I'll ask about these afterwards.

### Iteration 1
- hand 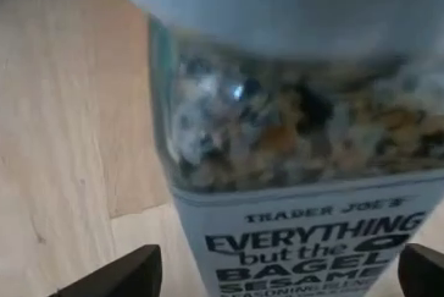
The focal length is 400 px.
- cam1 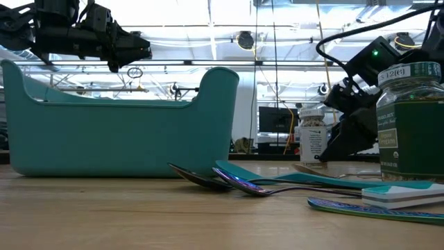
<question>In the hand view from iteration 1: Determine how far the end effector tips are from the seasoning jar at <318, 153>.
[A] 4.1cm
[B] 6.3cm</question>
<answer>[B] 6.3cm</answer>

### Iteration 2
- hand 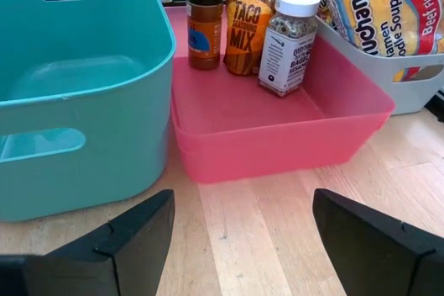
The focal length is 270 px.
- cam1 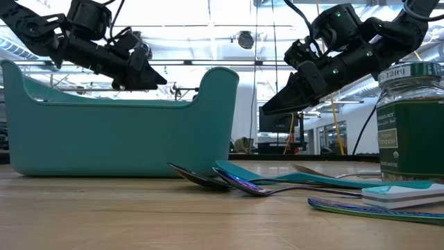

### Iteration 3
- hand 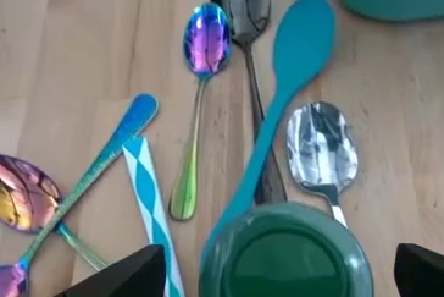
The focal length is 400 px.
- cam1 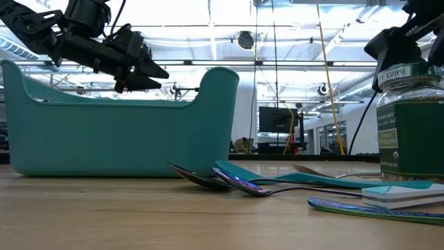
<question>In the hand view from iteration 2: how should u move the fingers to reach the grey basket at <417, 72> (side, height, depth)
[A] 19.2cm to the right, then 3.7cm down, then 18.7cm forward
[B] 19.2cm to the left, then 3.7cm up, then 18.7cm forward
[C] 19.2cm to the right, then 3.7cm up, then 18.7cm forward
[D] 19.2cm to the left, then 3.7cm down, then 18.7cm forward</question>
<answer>[C] 19.2cm to the right, then 3.7cm up, then 18.7cm forward</answer>
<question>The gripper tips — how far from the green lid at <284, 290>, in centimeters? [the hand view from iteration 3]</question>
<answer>1.1cm</answer>
